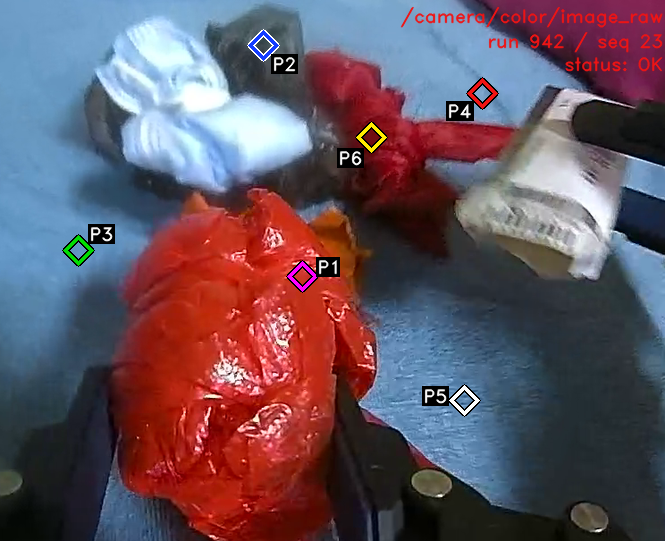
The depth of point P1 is 117 mm.
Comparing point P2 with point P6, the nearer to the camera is point P2.
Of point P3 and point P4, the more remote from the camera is point P4.
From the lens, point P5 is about 187 mm away.
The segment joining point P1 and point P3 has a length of 111 mm.
